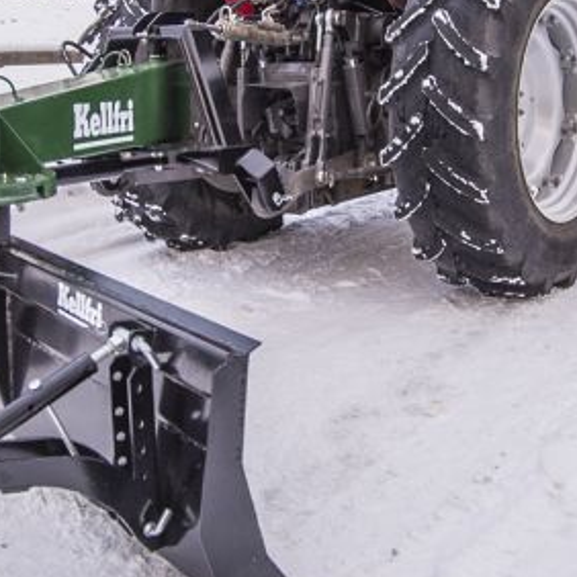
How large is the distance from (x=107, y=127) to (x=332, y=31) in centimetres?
88

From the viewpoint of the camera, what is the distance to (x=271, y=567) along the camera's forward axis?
5.70 ft

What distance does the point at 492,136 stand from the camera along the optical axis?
9.74 ft

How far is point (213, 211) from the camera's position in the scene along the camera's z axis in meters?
4.12

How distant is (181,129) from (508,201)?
1174 millimetres

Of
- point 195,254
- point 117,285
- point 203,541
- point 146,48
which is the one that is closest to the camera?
point 203,541

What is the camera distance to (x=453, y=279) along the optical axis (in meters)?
3.25

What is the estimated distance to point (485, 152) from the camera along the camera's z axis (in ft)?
9.69

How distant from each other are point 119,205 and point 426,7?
182cm

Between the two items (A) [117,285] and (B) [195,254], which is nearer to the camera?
(A) [117,285]

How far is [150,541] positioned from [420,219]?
1710 millimetres

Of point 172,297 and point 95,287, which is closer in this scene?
point 95,287

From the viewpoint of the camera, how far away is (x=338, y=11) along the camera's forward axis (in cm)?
324

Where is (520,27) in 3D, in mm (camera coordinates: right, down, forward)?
(772, -866, 3000)

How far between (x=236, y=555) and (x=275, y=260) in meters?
2.45

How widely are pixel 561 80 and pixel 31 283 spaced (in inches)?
97.7

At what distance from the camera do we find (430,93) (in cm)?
290

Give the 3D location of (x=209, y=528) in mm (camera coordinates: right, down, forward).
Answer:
(-140, 415, 1658)

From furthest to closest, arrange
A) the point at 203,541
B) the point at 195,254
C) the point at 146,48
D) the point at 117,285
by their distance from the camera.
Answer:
1. the point at 195,254
2. the point at 146,48
3. the point at 117,285
4. the point at 203,541

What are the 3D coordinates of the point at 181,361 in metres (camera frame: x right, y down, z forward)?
(-0.20, 0.13, 1.70)

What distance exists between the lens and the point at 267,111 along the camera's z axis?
3.49 m

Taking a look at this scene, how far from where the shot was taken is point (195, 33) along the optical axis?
3.20 meters
